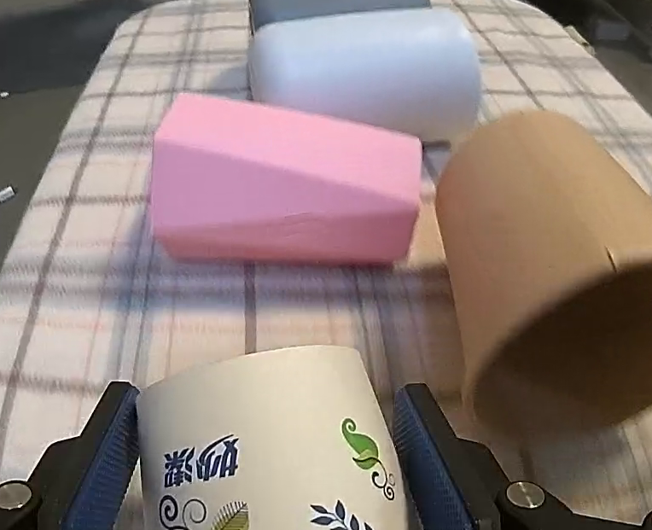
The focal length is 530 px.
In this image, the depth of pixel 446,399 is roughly 18 cm.
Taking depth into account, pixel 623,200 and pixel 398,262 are 11 cm apart.
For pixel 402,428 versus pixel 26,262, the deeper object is pixel 26,262.
